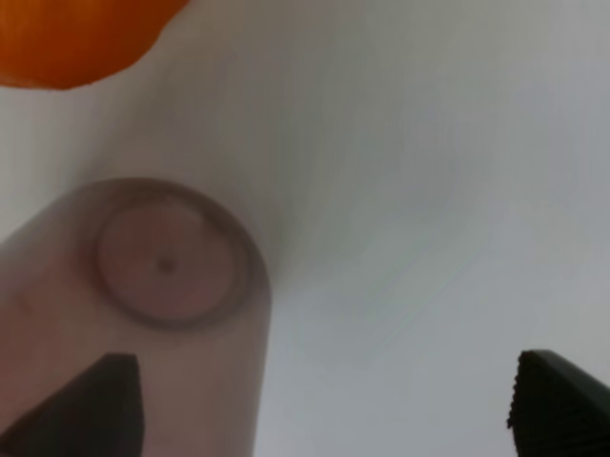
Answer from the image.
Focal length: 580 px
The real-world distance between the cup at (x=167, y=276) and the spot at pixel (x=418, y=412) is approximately 104 mm.
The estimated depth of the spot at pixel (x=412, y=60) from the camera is 154 mm.
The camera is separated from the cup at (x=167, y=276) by 191 mm.
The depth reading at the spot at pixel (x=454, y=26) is 149 mm.
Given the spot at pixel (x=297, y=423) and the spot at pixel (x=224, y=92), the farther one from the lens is the spot at pixel (x=297, y=423).
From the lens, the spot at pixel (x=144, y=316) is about 194 mm away.
